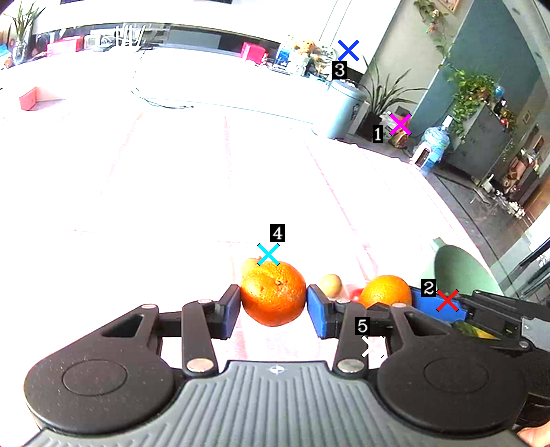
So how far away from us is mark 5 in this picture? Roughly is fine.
About 10 inches.
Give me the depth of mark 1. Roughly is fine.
About 83 inches.
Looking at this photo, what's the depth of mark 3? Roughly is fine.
About 62 inches.
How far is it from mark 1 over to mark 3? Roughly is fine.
About 36 inches.
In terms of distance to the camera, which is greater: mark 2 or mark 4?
Mark 4.
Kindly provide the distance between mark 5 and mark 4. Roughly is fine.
About 6 inches.
